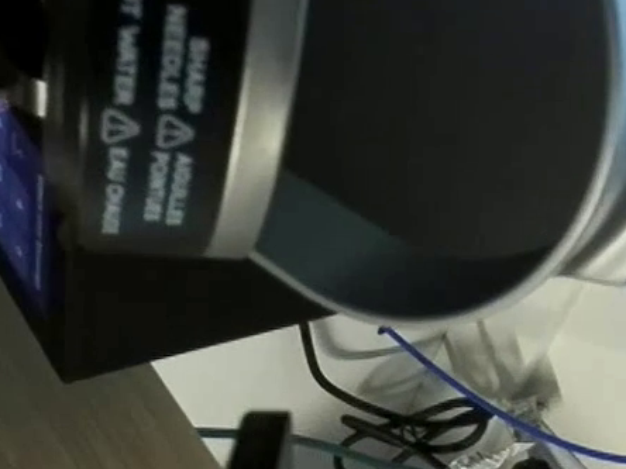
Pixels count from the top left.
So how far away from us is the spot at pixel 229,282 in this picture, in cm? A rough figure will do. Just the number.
32
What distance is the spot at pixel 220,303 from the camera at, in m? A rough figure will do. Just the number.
0.33
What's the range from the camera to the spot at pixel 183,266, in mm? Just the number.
310
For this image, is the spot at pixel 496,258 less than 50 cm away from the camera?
Yes
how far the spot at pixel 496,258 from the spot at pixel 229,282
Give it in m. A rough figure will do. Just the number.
0.11
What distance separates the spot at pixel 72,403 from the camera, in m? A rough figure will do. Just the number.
0.40
